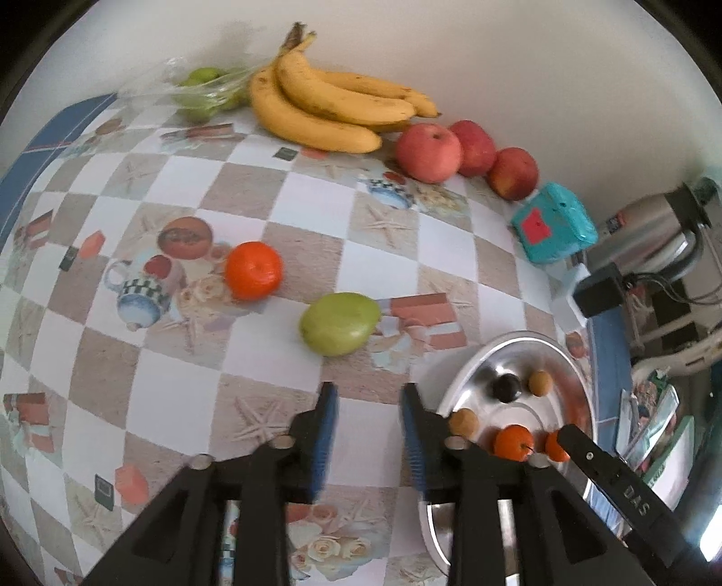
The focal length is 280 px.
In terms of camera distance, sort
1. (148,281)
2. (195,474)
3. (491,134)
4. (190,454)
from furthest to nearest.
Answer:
(491,134), (148,281), (190,454), (195,474)

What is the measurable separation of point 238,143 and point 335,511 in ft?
1.13

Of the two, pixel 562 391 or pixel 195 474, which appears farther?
pixel 562 391

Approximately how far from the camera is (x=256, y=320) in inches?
7.24

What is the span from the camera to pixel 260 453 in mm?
67

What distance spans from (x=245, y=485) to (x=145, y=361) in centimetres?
15.6

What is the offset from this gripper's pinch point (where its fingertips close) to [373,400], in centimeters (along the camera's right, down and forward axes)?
(0.6, 2.4, 6.0)

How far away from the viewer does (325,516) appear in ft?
0.50

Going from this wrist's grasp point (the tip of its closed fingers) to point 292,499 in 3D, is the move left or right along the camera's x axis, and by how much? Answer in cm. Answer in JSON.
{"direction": "left", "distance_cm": 2.0}

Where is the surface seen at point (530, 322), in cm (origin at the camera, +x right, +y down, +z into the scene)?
(18.1, 0.6, 26.7)

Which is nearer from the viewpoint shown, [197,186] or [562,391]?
[197,186]

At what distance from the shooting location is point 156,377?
148 mm

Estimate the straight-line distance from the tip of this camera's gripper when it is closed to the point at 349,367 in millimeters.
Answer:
64

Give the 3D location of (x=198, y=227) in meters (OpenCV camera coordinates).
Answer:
(-0.138, -0.073, 0.189)

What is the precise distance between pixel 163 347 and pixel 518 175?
1.398 feet

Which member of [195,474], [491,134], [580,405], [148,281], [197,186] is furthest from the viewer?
[491,134]

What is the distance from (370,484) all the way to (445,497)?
0.417 ft

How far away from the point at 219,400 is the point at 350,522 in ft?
0.40

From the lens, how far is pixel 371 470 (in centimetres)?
17.3

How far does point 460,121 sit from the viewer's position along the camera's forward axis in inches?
11.21

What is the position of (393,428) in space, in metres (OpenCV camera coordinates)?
(0.020, 0.081, 0.188)

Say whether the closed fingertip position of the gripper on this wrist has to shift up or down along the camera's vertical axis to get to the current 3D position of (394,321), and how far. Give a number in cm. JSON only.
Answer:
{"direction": "up", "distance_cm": 3.2}

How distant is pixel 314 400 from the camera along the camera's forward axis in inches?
7.04

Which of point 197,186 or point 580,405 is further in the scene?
point 580,405

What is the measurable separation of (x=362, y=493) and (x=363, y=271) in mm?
169

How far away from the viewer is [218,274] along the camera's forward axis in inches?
7.27

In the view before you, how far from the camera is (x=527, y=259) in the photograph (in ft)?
1.00
